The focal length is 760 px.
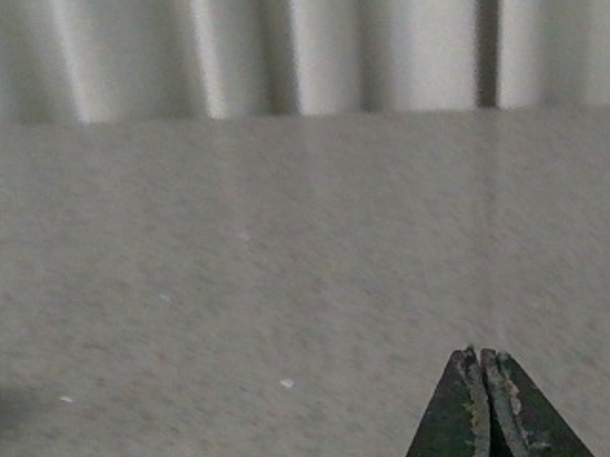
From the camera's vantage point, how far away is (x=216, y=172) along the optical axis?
59.3 centimetres

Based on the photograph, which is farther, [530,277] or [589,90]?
[589,90]

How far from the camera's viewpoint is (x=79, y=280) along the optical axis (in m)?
0.478

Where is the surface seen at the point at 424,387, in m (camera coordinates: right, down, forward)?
(0.058, 0.077, 0.367)

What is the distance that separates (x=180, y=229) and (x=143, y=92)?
0.235 metres

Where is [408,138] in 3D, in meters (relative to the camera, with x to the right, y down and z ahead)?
(0.085, -0.074, 0.615)

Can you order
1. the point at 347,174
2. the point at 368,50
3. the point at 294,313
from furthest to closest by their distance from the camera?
the point at 368,50, the point at 347,174, the point at 294,313

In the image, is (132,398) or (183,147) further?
(183,147)

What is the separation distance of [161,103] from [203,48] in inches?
3.20

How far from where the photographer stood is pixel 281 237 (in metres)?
0.499

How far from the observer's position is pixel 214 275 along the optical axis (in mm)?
469

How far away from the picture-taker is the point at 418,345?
39.3 centimetres

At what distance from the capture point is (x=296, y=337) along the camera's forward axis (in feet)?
1.341

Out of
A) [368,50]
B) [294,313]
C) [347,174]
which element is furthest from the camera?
[368,50]

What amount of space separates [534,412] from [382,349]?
31.5 centimetres

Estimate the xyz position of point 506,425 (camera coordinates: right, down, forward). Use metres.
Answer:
(0.021, 0.021, 0.079)

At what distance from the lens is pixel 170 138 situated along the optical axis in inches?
25.77

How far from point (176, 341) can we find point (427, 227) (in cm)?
17.8

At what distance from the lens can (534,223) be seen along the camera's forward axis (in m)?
0.483

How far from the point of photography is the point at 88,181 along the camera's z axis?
59.6 centimetres

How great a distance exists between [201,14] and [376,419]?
421mm

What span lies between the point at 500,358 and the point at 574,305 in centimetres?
34.1
